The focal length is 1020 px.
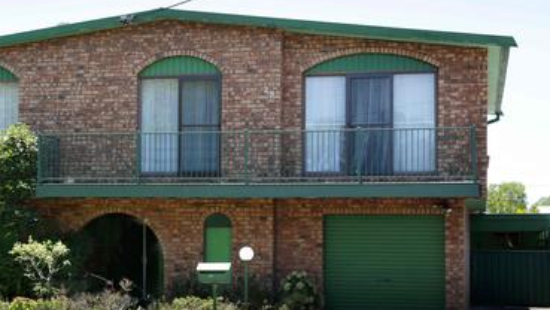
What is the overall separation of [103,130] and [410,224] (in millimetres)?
6706

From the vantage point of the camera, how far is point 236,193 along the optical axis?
777 inches

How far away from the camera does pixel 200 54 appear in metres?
21.2

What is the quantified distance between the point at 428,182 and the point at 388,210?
1.32 meters

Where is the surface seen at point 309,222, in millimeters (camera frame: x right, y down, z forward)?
(691, 1374, 20728)

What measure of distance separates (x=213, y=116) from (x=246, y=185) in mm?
2164

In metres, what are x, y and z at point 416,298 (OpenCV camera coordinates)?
(2.81, 2.86, 20.49)

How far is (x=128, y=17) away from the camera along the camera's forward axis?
69.3ft

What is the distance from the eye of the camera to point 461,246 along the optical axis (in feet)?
66.4

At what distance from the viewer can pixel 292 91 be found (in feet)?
68.5

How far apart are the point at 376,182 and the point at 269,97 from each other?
2.91m

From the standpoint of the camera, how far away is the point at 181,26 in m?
21.3

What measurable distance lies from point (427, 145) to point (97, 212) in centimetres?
693

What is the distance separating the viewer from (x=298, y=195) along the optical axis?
1957 centimetres

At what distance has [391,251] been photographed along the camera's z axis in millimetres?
20609

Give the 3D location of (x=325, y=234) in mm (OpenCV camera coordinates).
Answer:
(1024, 1617, 20770)

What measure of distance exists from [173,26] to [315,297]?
21.0ft

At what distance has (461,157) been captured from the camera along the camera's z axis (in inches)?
787
